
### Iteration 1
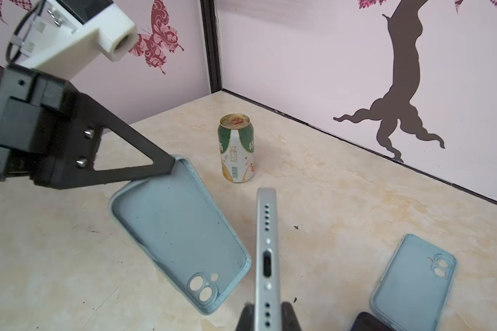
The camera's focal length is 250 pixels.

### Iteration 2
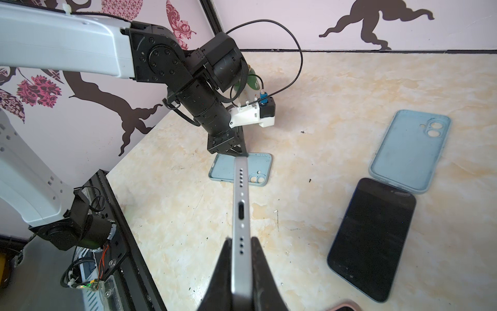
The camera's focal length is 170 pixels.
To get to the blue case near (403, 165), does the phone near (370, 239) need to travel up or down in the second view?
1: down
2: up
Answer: 2
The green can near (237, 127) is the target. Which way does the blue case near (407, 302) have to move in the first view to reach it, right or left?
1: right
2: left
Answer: 2
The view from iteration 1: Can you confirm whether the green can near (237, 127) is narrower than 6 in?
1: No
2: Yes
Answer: 2
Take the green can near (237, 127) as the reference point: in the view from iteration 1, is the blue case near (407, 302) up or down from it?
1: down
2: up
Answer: 1
